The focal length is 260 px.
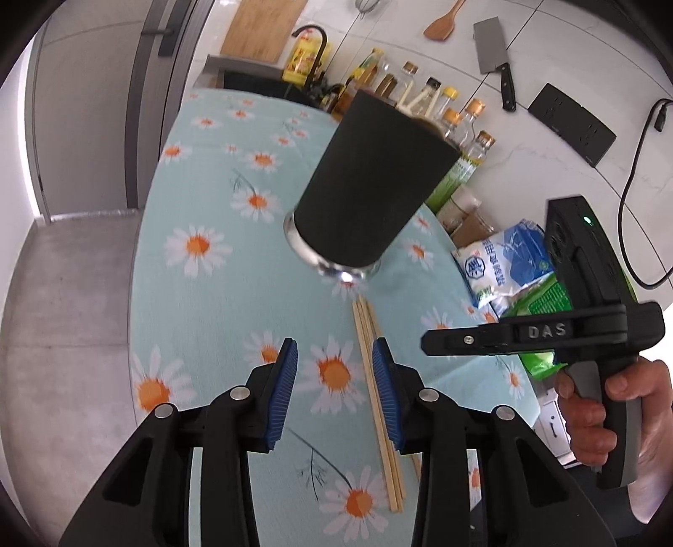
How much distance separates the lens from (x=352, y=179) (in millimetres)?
197

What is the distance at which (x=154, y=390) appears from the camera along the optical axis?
0.126 meters

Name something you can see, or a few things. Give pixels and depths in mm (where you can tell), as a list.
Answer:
- chopsticks (374, 391)
- black utensil cup (370, 189): 197 mm
- green packet (542, 303): 321 mm
- daisy tablecloth (202, 294): 184 mm
- cleaver (494, 55)

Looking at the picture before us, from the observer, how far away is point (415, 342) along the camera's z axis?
257 millimetres

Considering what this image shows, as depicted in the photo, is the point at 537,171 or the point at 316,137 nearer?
the point at 537,171

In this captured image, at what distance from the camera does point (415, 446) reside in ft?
0.207

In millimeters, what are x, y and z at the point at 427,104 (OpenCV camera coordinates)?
(204, -404, 471)

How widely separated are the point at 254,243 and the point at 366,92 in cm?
17.0

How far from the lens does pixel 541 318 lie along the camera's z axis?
104mm

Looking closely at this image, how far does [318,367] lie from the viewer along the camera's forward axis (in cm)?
19.4

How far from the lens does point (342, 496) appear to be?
5.31 inches

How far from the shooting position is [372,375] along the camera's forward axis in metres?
0.209

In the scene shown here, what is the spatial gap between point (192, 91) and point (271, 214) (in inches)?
19.81

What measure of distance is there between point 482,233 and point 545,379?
11.44 inches

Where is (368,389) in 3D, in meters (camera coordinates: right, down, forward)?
(0.025, 0.089, 0.200)

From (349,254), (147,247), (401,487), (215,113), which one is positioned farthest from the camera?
(215,113)

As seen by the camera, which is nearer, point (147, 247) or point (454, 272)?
point (147, 247)

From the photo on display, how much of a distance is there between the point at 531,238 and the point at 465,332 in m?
0.323
